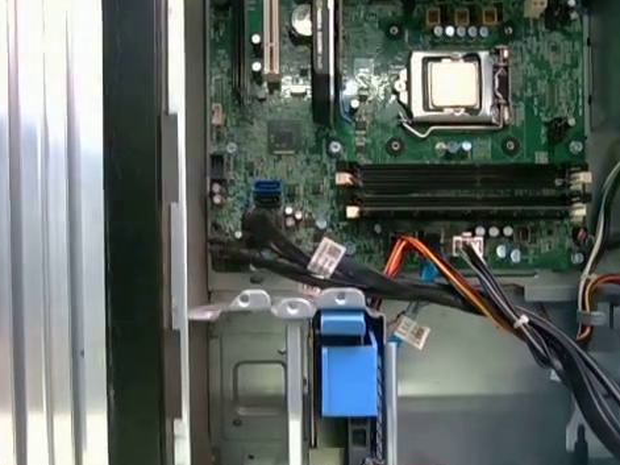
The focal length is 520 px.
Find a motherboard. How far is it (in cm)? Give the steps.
Pixel: (390, 103)
Edges: (209, 120), (585, 120)
Apparent size = 585 − 209 = 376 px
Actual size ≈ 24.4 cm
Distance from the camera = focal length × actual size / apparent size = 520 × 24.4 / 376 = 33.7 cm
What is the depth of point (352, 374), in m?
0.196
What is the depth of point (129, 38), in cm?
17.6
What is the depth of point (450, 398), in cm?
35.5
